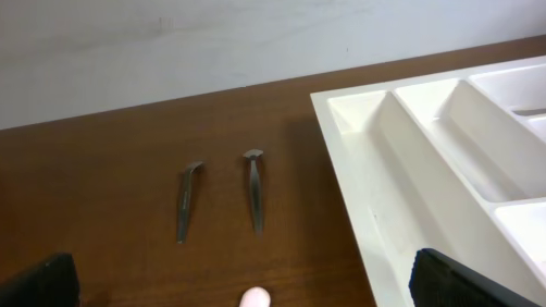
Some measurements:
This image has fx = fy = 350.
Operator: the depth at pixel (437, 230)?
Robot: 0.303m
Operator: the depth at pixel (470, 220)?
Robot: 0.266m
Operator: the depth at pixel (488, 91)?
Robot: 0.422m
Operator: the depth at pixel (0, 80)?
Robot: 0.577m
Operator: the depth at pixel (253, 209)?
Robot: 0.354m
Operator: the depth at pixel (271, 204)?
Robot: 0.358m
